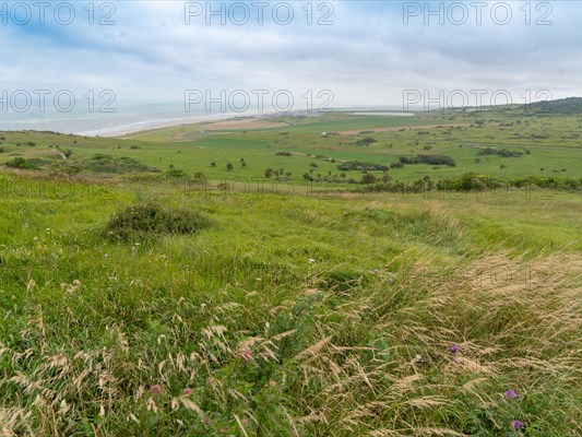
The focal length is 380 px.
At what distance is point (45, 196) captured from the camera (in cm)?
1100

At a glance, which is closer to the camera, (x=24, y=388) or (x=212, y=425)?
(x=212, y=425)

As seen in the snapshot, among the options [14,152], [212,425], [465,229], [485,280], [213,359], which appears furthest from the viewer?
[14,152]

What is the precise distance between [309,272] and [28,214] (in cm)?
674

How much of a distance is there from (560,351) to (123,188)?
1615 centimetres

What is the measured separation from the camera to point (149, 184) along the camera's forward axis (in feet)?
75.6

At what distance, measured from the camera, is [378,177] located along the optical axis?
231ft

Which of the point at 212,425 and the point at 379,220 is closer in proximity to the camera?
the point at 212,425

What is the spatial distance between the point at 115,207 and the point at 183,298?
693cm

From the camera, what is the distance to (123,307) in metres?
4.39

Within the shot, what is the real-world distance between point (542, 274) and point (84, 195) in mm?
12121

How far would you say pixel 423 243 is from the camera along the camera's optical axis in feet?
32.9

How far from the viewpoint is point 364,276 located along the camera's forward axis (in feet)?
19.8

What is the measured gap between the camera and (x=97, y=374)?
3.21m

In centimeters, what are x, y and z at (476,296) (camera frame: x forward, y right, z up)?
(491, 240, -101)

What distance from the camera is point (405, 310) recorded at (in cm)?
464

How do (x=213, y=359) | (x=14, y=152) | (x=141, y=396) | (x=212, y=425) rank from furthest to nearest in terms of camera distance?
(x=14, y=152)
(x=213, y=359)
(x=141, y=396)
(x=212, y=425)

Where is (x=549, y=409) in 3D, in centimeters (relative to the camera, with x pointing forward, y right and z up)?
(333, 227, -167)

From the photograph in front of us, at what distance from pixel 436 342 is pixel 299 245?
3979 millimetres

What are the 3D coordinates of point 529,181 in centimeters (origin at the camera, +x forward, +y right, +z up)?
(4745, 2973, 456)

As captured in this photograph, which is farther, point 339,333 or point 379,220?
point 379,220

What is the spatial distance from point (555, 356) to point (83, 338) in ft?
16.2

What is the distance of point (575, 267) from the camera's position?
6.48m
